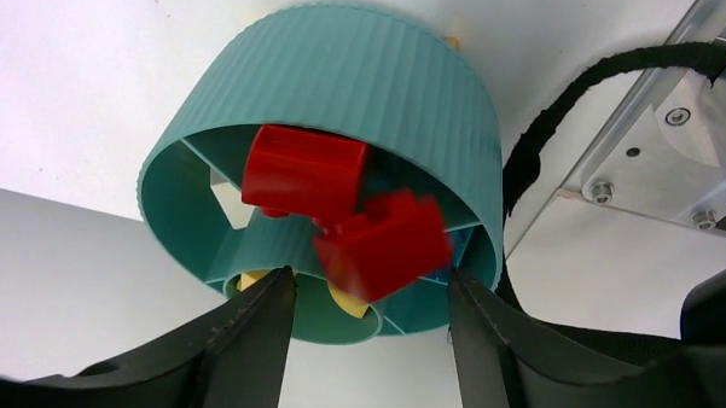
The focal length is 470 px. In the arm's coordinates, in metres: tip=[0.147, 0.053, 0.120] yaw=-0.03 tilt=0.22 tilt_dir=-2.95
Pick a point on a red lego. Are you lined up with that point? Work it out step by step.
Red lego: pixel (375, 254)
Spot straight below the gripper: (369, 280)
Error right in the image ≈ 0.002 m
Error up in the image ≈ 0.010 m
Image right, in the arm's axes = (cos(yaw), sin(yaw)) = (cos(-0.03), sin(-0.03)) = (1.000, -0.030)
Image up, in the arm's axes = (-sin(yaw), cos(yaw)) = (0.030, 1.000)
Move = error right × image right + error up × image up = 0.002 × (1.000, -0.030) + 0.010 × (0.030, 1.000) = (0.002, 0.010) m
Target = tip + move = (0.147, 0.053) + (0.002, 0.010) = (0.149, 0.063) m
Distance to move = √(0.002² + 0.010²) = 0.010 m
Lined up (within 0.02 m)? 0.010 < 0.02, so yes
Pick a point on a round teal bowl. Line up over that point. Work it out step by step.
Round teal bowl: pixel (395, 63)
Spot straight below the gripper: (369, 280)
Error right in the image ≈ -0.007 m (as if seen from straight overhead; perspective puts the point's pixel right of the landing spot)
Error up in the image ≈ 0.029 m
Image right, in the arm's axes = (cos(yaw), sin(yaw)) = (cos(-0.03), sin(-0.03)) = (1.000, -0.030)
Image up, in the arm's axes = (-sin(yaw), cos(yaw)) = (0.030, 1.000)
Move = error right × image right + error up × image up = -0.007 × (1.000, -0.030) + 0.029 × (0.030, 1.000) = (-0.006, 0.029) m
Target = tip + move = (0.147, 0.053) + (-0.006, 0.029) = (0.141, 0.082) m
Distance to move = √((-0.006)² + 0.029²) = 0.030 m
Lined up before moving (within 0.02 m)? 0.030 ≥ 0.02, so no
